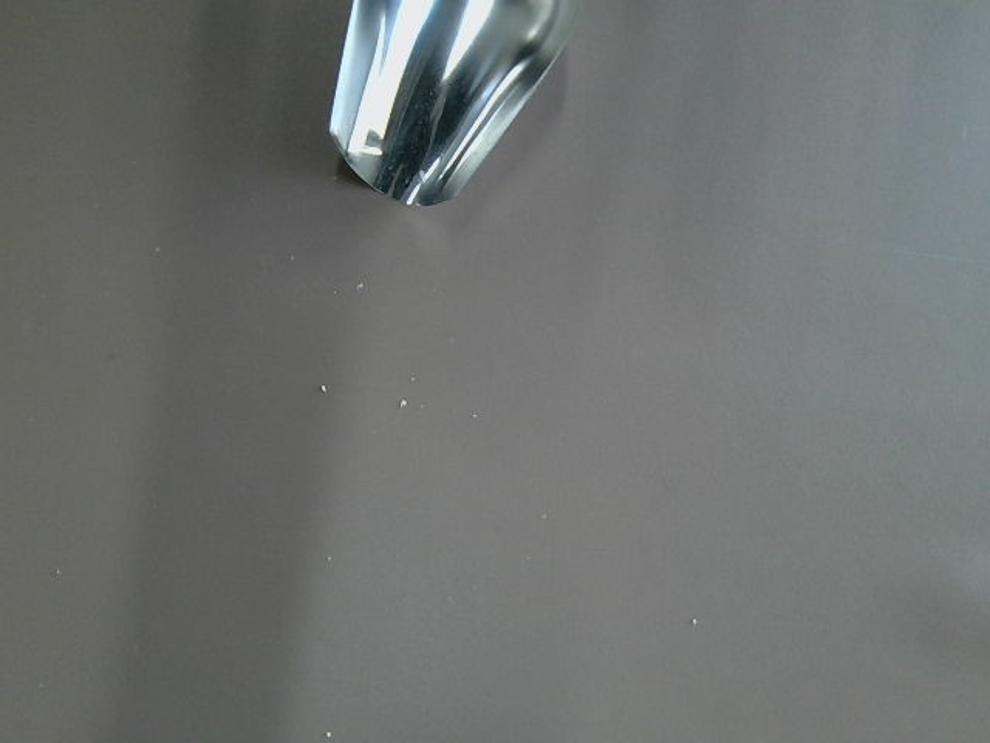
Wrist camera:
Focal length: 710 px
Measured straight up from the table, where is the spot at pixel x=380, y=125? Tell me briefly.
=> The spot at pixel x=380, y=125 is 1.7 cm above the table.
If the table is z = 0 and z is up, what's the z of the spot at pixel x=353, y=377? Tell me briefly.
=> Measured up from the table, the spot at pixel x=353, y=377 is at 0.0 cm.
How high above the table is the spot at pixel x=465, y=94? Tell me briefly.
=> Relative to the table, the height of the spot at pixel x=465, y=94 is 2.1 cm.
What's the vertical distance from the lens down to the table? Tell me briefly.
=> The camera is 36.2 cm above the table.
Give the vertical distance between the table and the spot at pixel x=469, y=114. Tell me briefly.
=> The spot at pixel x=469, y=114 is 2.1 cm above the table.
